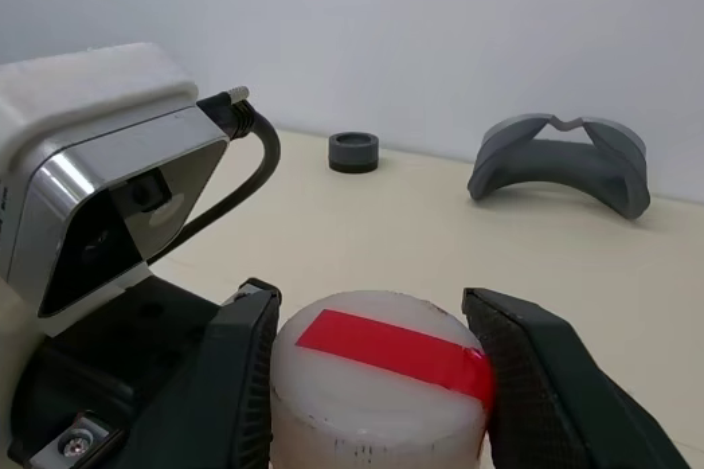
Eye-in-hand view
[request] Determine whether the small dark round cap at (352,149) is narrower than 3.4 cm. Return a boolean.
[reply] false
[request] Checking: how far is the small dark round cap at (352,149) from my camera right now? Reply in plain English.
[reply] Somewhere near 62.8 cm.
